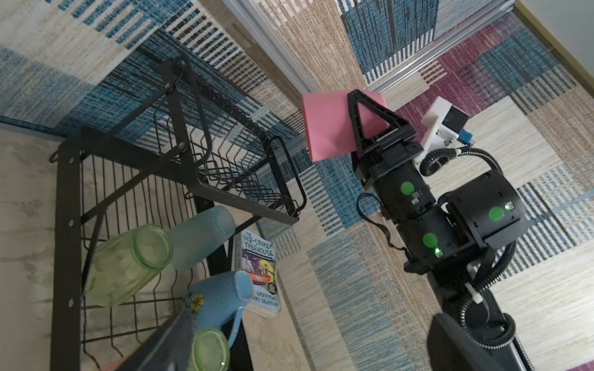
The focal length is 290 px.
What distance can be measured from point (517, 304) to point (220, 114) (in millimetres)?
827

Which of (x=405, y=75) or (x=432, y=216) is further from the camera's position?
(x=405, y=75)

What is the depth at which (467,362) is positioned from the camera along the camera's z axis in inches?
2.90

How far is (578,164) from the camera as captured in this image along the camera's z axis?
26.12 inches

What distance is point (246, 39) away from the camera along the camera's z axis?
519 mm

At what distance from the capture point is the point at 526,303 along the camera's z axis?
0.688 metres

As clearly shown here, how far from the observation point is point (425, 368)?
2.503 feet

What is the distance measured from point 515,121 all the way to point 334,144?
665mm

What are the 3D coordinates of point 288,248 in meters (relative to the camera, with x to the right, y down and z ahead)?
(-0.025, 0.187, 0.953)

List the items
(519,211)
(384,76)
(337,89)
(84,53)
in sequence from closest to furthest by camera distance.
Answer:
(519,211)
(84,53)
(337,89)
(384,76)

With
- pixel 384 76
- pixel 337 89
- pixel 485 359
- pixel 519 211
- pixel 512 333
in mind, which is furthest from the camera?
pixel 384 76

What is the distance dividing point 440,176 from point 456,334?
796mm

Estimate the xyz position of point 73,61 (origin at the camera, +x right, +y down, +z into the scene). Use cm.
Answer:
(-32.3, -17.0, 42.9)

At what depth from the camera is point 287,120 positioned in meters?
0.827

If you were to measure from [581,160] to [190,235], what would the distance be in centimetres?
89.6

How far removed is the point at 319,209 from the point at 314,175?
102 millimetres

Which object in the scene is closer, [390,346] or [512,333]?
[512,333]

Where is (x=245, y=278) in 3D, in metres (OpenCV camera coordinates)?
(-0.090, 0.151, 0.535)

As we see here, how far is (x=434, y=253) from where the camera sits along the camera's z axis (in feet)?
1.044

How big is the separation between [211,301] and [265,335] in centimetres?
27.5

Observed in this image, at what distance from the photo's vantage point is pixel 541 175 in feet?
2.274

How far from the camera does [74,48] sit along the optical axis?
1.357 feet

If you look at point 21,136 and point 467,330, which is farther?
point 21,136
